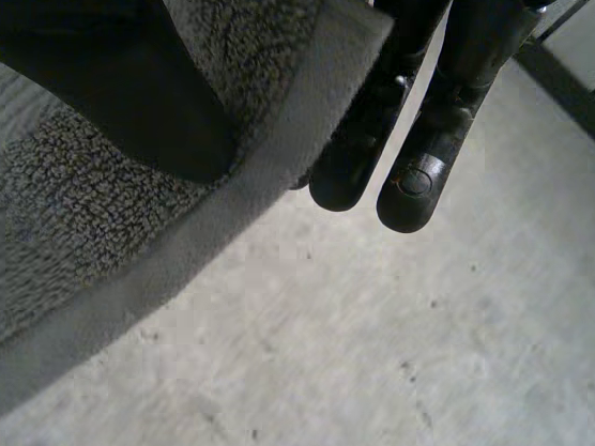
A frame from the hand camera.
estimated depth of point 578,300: 0.90 m
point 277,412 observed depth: 0.58 m
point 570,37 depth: 1.17 m
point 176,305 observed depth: 0.58 m
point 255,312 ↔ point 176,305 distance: 0.12 m
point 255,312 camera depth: 0.62 m
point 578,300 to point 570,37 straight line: 0.73 m
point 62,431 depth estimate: 0.47 m
